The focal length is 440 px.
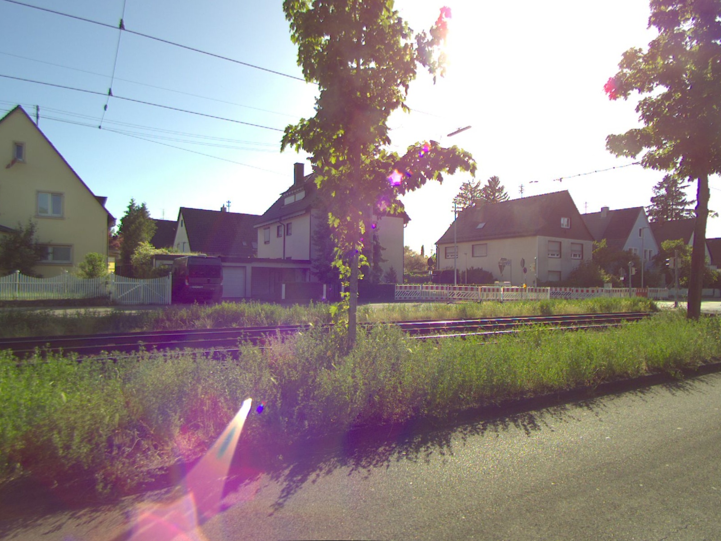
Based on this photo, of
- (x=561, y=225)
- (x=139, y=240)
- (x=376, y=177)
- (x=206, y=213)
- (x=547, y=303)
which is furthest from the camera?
(x=206, y=213)

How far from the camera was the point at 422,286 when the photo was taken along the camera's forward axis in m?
31.1

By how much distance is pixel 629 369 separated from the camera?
675 cm

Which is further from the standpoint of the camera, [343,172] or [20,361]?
[20,361]

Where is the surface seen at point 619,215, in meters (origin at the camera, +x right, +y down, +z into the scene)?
(34.02, -7.00, 60.25)

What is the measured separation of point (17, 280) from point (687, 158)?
2421 centimetres

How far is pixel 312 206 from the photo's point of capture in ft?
110

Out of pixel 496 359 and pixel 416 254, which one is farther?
pixel 416 254

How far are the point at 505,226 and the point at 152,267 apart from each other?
40139mm

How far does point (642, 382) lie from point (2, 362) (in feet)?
33.5

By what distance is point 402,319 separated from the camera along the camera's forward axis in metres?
15.6

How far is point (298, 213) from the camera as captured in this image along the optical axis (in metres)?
34.8

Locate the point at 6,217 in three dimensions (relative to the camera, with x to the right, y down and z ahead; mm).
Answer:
(-19319, -2790, 23243)

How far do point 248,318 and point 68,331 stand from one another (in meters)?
4.64

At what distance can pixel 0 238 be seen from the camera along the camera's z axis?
2228 cm

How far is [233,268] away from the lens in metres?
30.5

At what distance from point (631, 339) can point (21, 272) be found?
26234 mm

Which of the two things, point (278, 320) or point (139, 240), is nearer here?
point (278, 320)

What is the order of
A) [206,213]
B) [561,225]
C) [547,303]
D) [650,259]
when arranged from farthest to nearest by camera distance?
[650,259], [206,213], [561,225], [547,303]

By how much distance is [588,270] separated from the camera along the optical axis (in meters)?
47.9

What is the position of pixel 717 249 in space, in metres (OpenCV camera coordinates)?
(58.54, -3.23, 76.18)

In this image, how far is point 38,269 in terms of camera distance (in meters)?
24.0

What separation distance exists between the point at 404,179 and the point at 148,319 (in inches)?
359
